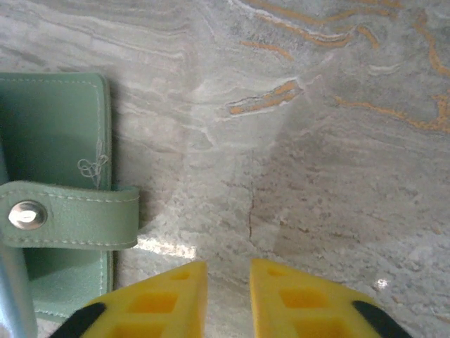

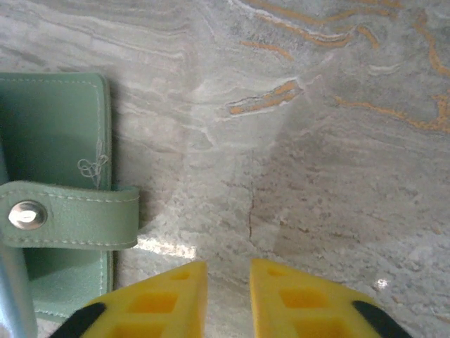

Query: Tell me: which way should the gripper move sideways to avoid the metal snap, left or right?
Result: right
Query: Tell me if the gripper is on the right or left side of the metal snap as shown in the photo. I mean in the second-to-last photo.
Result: right
